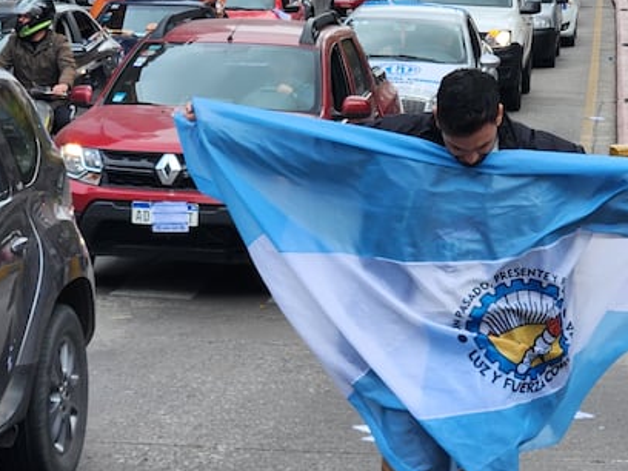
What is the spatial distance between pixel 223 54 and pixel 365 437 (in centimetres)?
547

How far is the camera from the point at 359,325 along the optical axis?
17.1 ft

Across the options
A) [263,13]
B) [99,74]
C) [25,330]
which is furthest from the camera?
[263,13]

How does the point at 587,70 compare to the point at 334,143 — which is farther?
the point at 587,70

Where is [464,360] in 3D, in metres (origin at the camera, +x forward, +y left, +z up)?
(5.12, -0.44, -0.37)

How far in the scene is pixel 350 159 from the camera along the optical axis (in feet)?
17.3

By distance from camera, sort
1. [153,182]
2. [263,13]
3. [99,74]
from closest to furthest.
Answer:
[153,182]
[99,74]
[263,13]

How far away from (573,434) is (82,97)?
17.9 ft

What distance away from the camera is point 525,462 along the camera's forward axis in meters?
7.55

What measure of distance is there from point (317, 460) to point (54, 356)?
1298mm

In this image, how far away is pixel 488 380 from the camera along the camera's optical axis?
512cm

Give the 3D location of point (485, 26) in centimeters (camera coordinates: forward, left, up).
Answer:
(2328, -228, 277)

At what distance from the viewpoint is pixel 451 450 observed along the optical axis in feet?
16.4

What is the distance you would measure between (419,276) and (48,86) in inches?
423

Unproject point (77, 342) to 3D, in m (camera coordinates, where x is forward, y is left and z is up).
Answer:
(7.20, 0.96, -0.44)

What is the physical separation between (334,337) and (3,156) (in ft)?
6.83

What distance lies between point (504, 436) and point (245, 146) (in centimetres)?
121

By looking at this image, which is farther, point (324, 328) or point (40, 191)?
point (40, 191)

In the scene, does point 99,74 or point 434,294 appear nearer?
point 434,294

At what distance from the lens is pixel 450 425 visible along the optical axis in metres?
5.04

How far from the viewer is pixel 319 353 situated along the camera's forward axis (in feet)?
17.3

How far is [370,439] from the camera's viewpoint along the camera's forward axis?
7.88 m

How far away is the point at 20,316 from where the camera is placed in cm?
655
